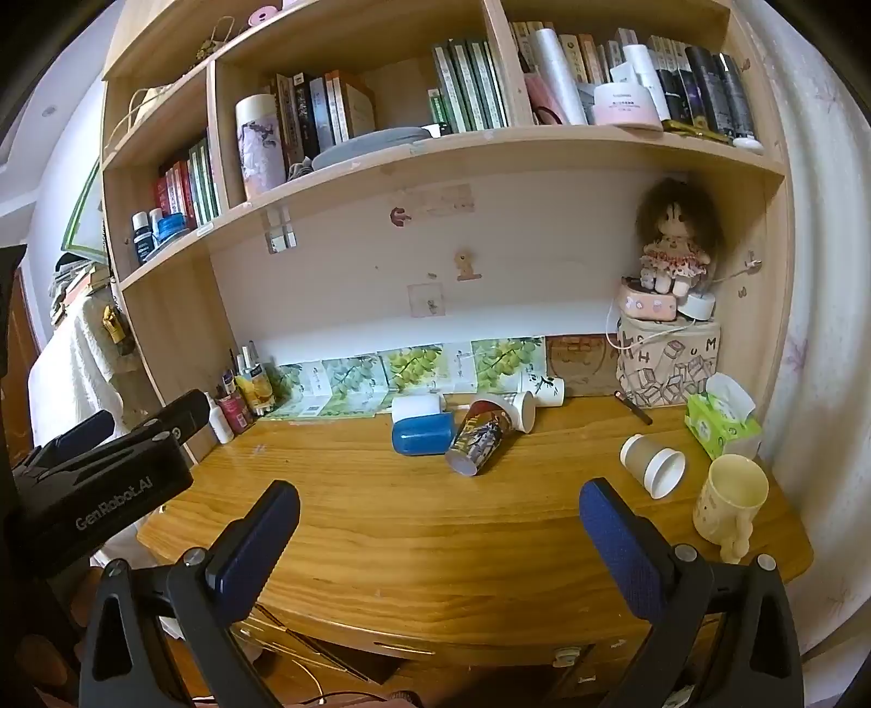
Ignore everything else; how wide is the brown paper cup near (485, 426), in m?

0.064 m

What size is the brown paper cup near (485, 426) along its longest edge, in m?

0.121 m

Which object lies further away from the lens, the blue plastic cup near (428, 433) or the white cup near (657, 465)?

the blue plastic cup

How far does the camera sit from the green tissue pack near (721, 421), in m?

0.376 m

